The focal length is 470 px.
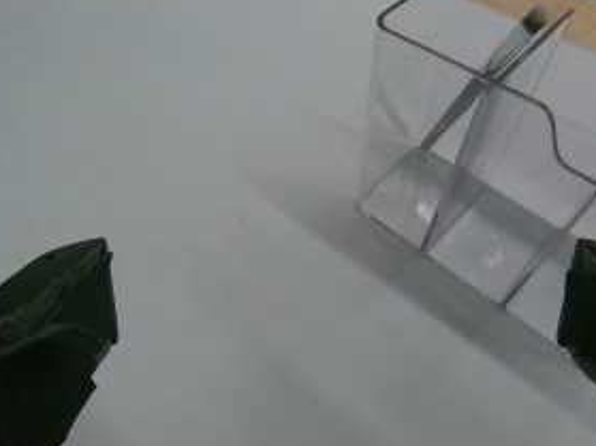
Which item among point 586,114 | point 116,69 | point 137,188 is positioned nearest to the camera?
point 137,188

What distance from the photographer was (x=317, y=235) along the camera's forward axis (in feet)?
0.748

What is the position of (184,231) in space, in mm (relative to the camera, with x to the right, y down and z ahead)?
(-56, 4, 231)

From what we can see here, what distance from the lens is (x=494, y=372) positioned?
0.189 metres

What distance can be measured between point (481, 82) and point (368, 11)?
8.95 inches

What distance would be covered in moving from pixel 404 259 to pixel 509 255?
0.048m

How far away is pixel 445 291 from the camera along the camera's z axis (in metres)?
0.210

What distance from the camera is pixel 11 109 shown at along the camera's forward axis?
28.5 centimetres

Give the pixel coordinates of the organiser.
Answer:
(524,193)

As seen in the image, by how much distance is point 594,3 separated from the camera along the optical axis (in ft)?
1.206

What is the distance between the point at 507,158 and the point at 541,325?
89 millimetres

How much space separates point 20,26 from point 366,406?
0.347m

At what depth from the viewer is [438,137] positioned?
0.163m

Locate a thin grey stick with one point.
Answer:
(477, 86)

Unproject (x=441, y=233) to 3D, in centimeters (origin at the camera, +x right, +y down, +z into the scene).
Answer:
(6.6, 0.5, 21.5)

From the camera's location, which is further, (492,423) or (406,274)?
(406,274)

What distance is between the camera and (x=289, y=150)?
0.260 metres

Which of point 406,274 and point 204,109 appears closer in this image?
point 406,274

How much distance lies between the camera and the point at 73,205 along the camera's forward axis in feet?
0.792
